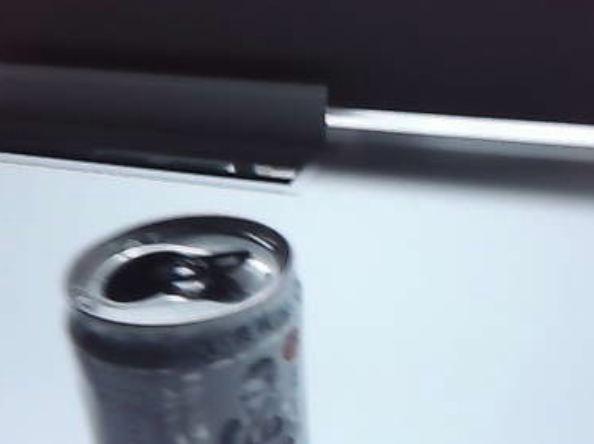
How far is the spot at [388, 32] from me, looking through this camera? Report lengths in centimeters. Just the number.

61.0

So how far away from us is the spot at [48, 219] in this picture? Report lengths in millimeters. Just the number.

534

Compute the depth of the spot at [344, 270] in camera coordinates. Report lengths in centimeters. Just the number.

44.7

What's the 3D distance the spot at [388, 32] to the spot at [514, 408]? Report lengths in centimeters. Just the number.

37.7

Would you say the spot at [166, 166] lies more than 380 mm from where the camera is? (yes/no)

yes

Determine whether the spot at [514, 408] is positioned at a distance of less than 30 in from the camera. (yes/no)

yes

